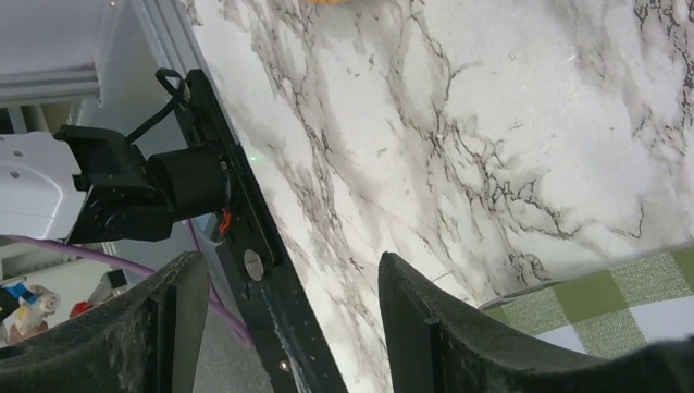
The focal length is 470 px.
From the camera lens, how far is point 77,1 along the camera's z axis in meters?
0.540

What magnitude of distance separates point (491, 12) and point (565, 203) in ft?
0.307

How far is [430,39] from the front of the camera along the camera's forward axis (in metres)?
0.251

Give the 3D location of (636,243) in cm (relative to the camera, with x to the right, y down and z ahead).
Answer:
(11.9, 1.9, 20.3)

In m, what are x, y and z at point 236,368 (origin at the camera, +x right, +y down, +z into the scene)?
(-0.126, 0.196, 0.526)

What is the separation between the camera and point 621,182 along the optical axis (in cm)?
20.2

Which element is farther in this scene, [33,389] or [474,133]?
[474,133]

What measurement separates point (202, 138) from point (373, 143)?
0.686 feet

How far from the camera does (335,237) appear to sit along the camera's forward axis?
0.346 m

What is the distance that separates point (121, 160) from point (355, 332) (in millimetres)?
221

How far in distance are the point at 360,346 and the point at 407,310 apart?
267 millimetres

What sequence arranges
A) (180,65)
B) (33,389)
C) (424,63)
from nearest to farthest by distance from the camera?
(33,389), (424,63), (180,65)

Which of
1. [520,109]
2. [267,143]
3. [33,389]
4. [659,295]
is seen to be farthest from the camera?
[267,143]

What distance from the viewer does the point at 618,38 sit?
0.191 metres

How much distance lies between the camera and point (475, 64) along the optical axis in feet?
0.773

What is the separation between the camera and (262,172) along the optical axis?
398 mm

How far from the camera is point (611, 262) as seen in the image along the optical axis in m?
0.212

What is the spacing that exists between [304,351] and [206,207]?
0.155 m

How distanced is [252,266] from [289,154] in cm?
12.2

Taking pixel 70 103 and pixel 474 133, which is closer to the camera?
pixel 474 133

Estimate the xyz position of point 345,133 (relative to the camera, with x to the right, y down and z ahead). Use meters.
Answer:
(-0.002, -0.041, 0.313)

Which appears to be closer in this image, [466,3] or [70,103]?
[466,3]

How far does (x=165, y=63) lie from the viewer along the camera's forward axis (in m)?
0.480
